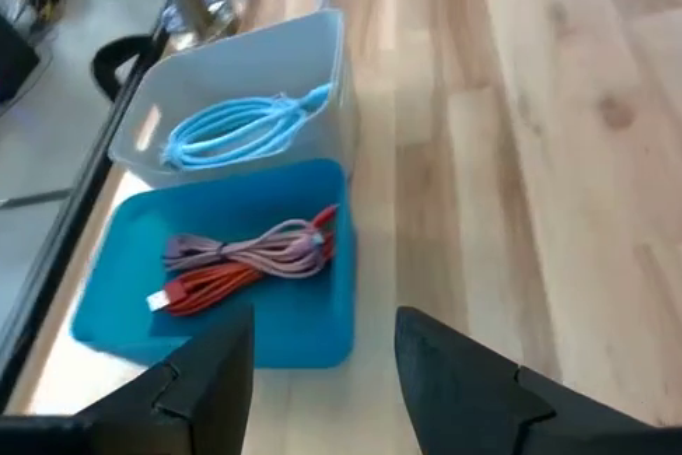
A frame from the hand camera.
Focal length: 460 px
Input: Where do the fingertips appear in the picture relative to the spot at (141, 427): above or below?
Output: Above.
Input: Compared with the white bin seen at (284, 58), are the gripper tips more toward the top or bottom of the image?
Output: Bottom.
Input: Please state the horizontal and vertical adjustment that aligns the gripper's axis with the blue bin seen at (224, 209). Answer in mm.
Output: Left: 60 mm and down: 33 mm.
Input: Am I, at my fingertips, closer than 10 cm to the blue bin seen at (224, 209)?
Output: No.
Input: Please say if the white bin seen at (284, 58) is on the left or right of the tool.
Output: Left!
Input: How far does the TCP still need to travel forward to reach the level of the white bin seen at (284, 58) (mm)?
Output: Approx. 370 mm.
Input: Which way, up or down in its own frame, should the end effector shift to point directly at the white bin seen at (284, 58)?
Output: Up.
